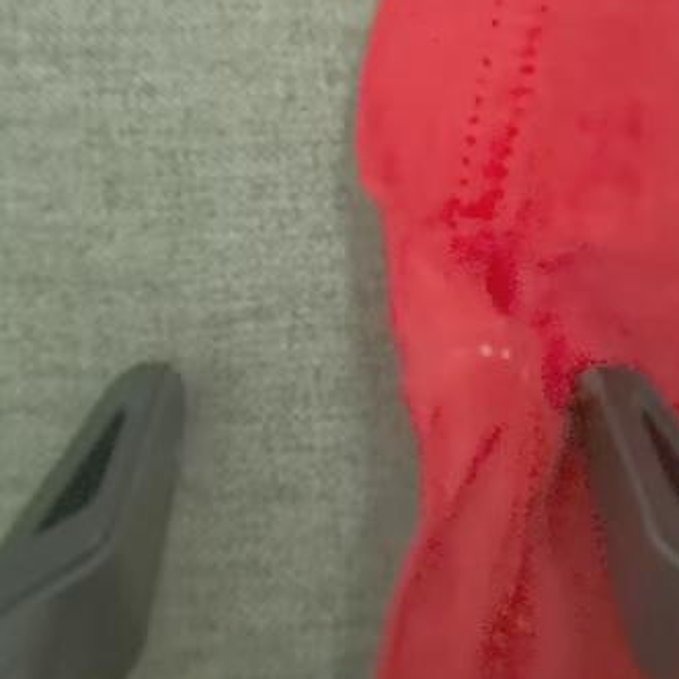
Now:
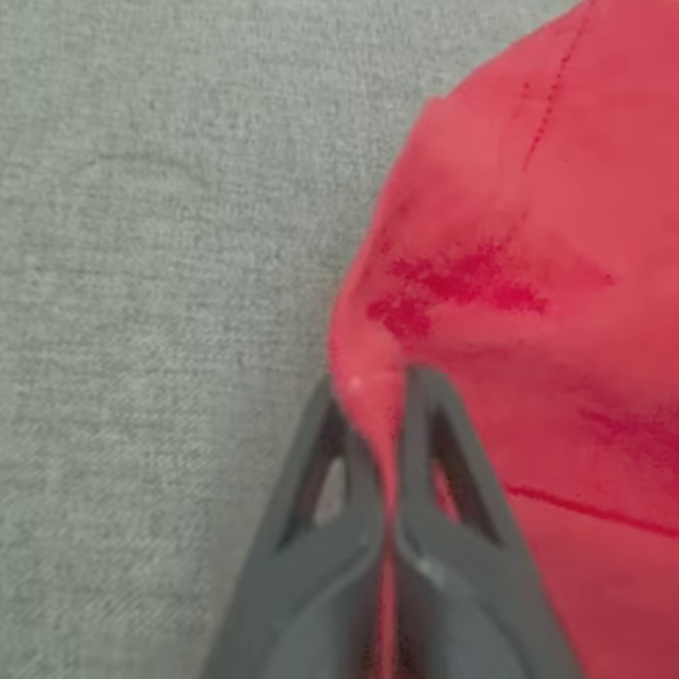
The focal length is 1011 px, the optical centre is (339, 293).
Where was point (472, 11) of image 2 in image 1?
out of view
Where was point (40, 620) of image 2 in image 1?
out of view
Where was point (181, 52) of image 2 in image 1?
out of view
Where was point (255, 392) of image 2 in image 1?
out of view
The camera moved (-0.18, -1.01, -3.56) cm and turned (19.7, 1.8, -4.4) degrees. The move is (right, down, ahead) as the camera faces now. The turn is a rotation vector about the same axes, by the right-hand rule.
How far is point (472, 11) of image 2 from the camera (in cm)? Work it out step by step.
Same point in image 1: out of view, so can't triangulate
Depth ≈ 22.9 cm
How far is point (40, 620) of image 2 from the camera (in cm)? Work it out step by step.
Same point in image 1: out of view, so can't triangulate
Depth ≈ 12.3 cm
